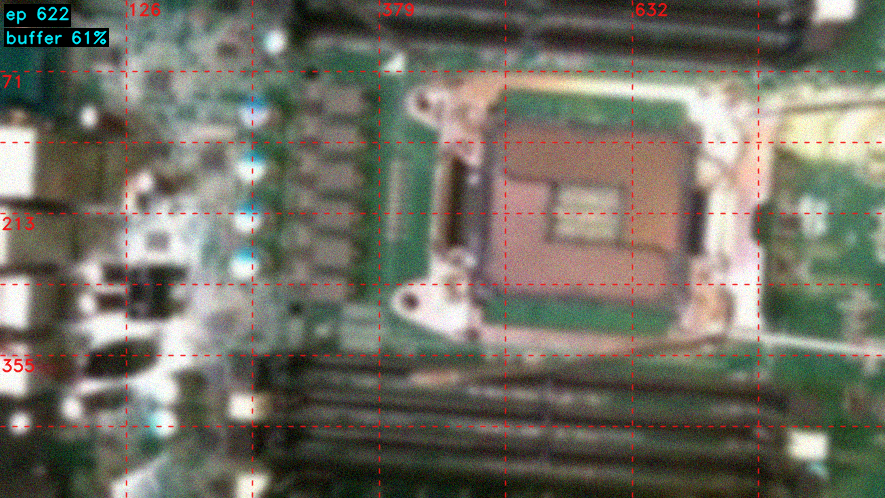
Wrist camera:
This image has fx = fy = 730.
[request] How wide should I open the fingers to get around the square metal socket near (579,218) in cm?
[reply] About 6 cm.
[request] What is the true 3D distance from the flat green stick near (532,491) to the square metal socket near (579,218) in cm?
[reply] I'd say 8 cm.
